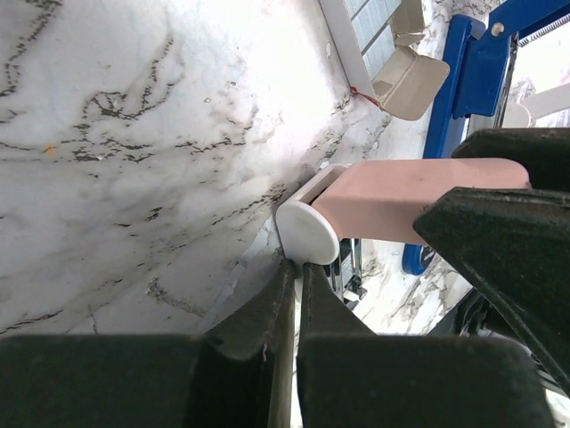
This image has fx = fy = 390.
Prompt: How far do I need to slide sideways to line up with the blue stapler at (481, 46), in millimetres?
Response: right: 90

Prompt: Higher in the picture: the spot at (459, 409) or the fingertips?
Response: the fingertips

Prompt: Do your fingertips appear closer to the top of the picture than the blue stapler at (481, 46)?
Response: no

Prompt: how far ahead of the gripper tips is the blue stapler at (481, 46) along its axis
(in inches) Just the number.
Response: 4.3

